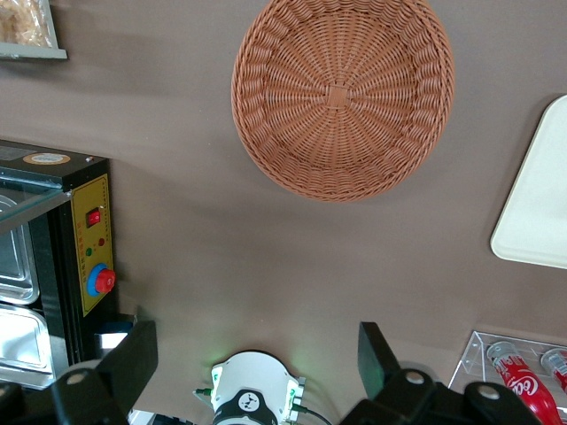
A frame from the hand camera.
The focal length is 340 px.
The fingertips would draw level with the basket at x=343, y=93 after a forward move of 36.4 centimeters.
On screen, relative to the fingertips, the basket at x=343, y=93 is higher.
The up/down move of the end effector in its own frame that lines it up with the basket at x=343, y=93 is 17.3 centimeters up.
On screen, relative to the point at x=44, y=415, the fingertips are higher.
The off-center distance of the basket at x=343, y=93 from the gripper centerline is 9.7 centimeters to the right.
